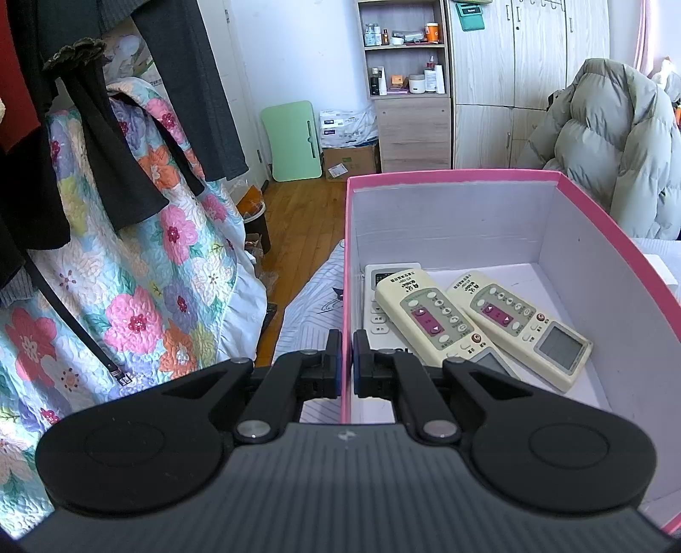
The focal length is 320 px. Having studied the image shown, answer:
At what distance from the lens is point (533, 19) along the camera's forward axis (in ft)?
3.780

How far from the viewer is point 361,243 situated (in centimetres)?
29.8

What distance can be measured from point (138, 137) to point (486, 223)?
83.5 centimetres

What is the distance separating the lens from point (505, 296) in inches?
10.03

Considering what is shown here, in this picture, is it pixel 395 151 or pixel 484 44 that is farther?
pixel 395 151

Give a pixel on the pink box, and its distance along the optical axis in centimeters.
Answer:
(446, 175), 25.2 centimeters

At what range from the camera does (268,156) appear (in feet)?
7.507

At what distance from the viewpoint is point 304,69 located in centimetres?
184.8

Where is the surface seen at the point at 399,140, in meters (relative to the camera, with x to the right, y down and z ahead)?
(0.340, -0.738, 1.823)

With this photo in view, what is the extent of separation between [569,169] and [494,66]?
103.1 centimetres

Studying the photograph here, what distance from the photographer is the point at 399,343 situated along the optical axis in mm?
234

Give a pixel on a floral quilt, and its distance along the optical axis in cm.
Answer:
[140,272], 64.5 cm

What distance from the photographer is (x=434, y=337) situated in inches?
8.55

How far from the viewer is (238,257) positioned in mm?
1075

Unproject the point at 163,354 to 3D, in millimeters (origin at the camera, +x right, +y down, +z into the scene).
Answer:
(-429, 223, 648)

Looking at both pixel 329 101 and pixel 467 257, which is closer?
pixel 467 257

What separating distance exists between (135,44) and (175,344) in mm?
805

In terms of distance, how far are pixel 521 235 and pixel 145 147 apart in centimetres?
86.8

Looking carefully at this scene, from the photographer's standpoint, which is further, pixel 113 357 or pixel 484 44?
pixel 484 44
